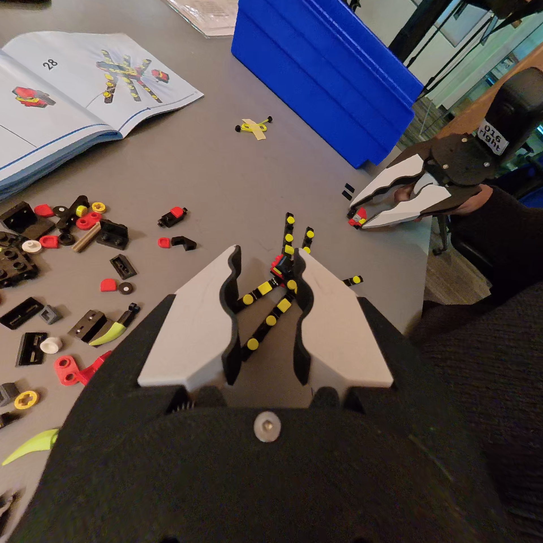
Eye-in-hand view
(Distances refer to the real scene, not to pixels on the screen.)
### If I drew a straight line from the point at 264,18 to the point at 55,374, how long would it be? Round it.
0.43 meters

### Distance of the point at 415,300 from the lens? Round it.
0.29 meters

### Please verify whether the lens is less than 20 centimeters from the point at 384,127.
Nope

